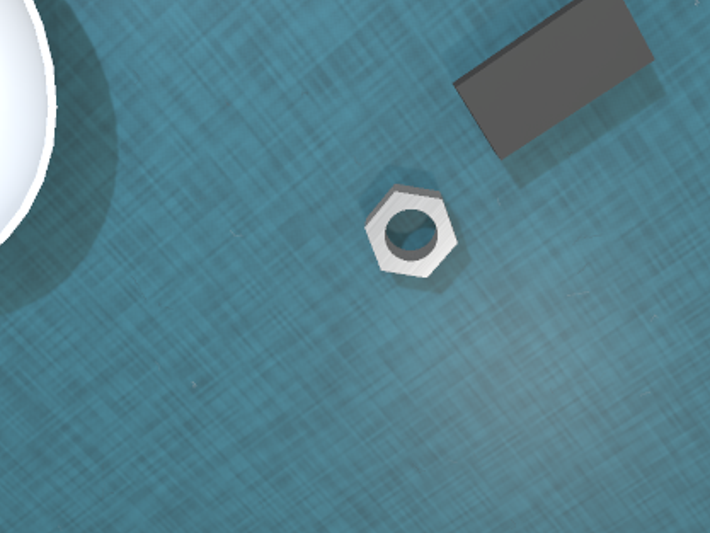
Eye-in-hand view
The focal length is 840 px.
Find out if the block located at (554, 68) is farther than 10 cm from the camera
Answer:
Yes.
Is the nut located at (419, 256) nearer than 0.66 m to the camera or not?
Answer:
Yes.
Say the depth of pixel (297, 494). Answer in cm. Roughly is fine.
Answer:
39 cm.
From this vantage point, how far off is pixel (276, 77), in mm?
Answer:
336 mm.
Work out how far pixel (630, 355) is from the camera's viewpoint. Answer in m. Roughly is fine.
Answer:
0.36 m.
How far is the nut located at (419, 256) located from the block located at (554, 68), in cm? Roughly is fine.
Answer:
9 cm.
